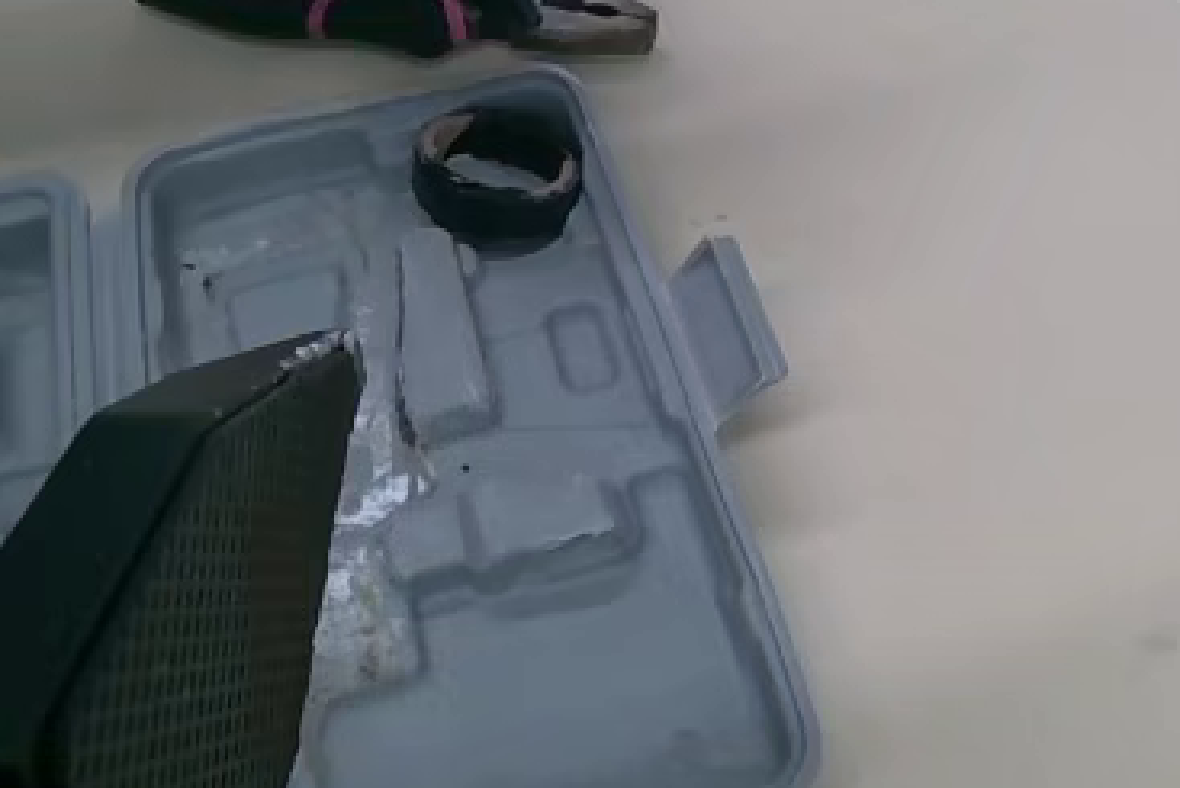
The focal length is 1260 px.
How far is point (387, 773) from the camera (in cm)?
24.0
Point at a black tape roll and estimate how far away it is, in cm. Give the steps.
Location: (522, 139)
Opposite edges: (413, 175), (580, 175)
Span in the image = 580 - 413 = 167 px
True span ≈ 4.2 cm
Depth = focal length * true span / span in the image = 1260 * 4.2 / 167 = 31.7 cm
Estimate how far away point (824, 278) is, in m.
0.324
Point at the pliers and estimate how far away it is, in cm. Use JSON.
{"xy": [416, 17], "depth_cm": 35.5}
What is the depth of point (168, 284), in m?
0.308
